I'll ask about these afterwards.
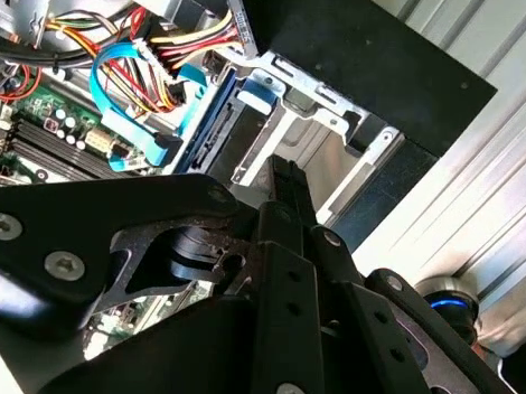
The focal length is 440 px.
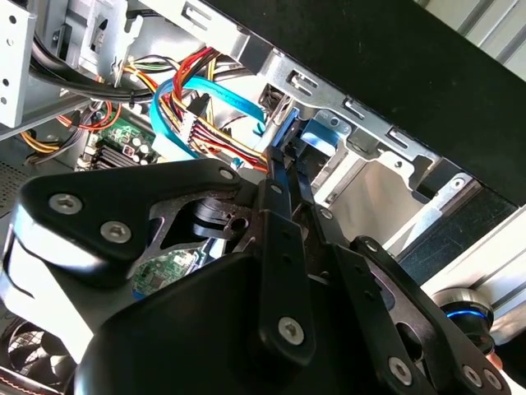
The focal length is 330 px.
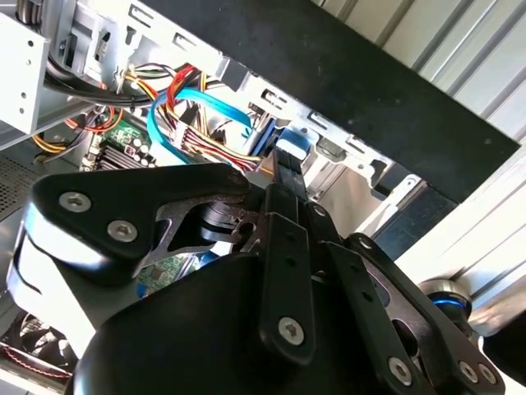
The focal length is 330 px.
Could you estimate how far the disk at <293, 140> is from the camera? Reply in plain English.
Approximately 16.8 centimeters.

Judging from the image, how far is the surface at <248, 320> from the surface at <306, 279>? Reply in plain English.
Around 1.9 centimeters, point to point.

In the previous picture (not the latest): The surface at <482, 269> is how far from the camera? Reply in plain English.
Estimated at 35.8 centimeters.

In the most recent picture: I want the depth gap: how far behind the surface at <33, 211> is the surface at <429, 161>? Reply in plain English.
7.9 centimeters farther.

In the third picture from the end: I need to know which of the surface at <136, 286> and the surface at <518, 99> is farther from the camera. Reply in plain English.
The surface at <518, 99> is further away.

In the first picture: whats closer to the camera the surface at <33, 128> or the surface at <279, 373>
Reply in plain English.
Closer: the surface at <279, 373>

